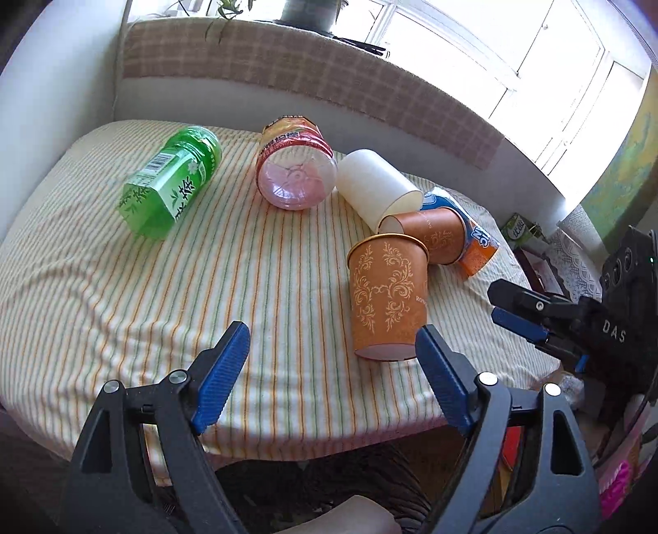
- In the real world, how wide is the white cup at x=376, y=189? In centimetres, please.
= 6.9
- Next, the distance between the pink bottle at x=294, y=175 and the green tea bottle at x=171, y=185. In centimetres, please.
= 11.9
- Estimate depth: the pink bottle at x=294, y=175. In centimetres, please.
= 23.8
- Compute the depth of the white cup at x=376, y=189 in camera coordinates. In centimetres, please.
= 26.0
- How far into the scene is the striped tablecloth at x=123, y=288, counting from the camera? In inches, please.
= 5.8
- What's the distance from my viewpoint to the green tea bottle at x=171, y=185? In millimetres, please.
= 166
